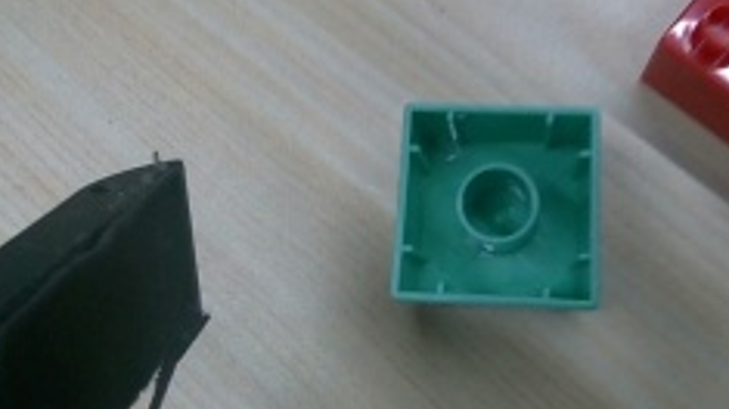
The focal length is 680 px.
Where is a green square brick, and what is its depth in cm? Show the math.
Pixel: (497, 246)
Opposite edges: (494, 303), (500, 108)
Apparent size = sqrt((500 - 494)**2 + (303 - 108)**2) = 195 px
True size ~ 3.5 cm
Distance = focal length * true size / apparent size = 680 * 3.5 / 195 = 12.2 cm
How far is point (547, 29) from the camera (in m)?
0.138
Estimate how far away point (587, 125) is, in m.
0.111
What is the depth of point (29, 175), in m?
0.139
